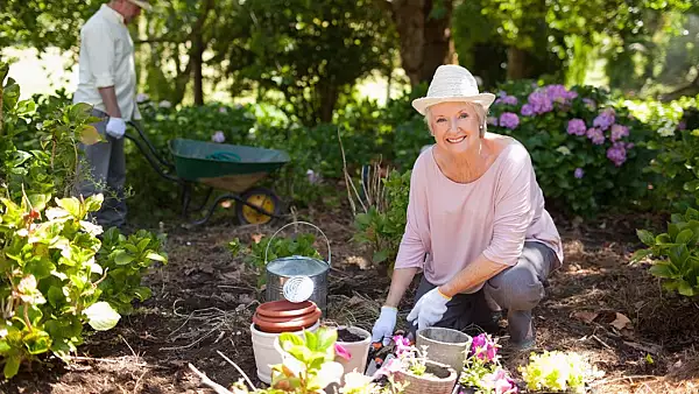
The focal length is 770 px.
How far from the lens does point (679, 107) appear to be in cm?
571

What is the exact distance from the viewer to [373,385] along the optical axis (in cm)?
230

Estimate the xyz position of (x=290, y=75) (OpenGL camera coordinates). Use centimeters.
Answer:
(-60, 125, -789)

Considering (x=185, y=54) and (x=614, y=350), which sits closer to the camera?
(x=614, y=350)

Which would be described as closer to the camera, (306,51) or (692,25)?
(306,51)

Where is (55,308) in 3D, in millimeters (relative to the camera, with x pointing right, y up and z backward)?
(-931, -352, -2434)

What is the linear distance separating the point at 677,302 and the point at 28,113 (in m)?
2.78

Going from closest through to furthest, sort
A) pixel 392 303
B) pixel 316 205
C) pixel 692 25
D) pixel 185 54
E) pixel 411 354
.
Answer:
1. pixel 411 354
2. pixel 392 303
3. pixel 316 205
4. pixel 185 54
5. pixel 692 25

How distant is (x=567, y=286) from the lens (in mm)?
3838

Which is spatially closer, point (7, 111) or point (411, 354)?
point (411, 354)

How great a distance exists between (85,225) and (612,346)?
6.72 ft

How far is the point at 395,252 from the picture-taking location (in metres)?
3.59

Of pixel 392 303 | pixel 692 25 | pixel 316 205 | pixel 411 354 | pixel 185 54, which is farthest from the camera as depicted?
pixel 692 25

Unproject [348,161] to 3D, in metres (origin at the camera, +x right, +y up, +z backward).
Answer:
(0.00, 0.29, -6.22)

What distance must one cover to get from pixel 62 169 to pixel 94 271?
82cm

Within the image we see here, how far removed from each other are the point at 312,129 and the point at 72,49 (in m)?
2.36

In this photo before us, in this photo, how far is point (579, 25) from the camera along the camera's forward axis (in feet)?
28.1

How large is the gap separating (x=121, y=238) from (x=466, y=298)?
4.54ft

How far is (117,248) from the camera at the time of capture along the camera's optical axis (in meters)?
2.89

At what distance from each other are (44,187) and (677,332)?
100 inches

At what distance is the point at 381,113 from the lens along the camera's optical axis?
668 cm

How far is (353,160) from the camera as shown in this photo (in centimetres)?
621

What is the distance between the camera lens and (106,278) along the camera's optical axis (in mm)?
2869
